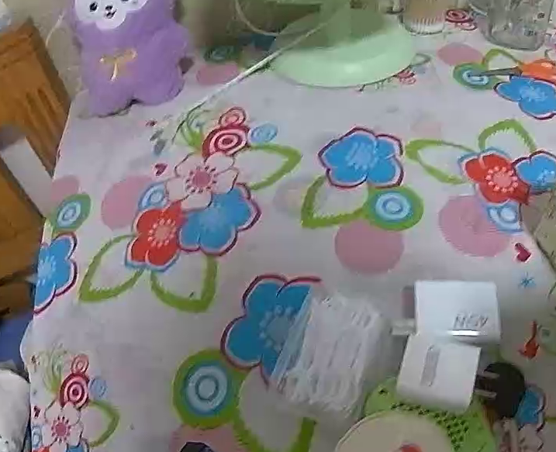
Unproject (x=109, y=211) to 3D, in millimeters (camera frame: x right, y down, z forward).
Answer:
(-165, -20, 447)

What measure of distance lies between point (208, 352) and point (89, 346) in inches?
4.15

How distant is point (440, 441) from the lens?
0.245 meters

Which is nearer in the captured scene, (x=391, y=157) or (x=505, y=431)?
(x=505, y=431)

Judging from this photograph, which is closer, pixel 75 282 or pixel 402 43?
pixel 75 282

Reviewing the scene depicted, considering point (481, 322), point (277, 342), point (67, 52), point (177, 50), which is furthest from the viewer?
point (67, 52)

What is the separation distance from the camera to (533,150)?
41.0 centimetres

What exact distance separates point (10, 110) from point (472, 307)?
23.63 inches

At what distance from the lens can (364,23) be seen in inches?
21.93

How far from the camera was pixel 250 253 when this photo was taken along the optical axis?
1.252ft

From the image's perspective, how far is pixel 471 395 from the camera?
0.244m

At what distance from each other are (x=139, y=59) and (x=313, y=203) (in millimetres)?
275

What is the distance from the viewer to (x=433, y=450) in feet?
0.795

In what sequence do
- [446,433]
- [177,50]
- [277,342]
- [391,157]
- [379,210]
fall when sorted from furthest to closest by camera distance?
1. [177,50]
2. [391,157]
3. [379,210]
4. [277,342]
5. [446,433]

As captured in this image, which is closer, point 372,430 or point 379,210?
point 372,430

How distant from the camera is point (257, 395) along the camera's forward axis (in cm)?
30.5

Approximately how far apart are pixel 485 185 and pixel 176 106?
0.351 m

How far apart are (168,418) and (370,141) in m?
0.300

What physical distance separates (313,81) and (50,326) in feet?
1.188

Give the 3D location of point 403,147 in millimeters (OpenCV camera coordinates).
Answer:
(114, -75, 431)

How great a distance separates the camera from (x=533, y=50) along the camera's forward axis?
52.9 cm

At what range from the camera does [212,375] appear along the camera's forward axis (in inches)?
12.62

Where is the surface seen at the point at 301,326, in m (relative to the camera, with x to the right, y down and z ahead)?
(0.015, 0.068, 0.316)
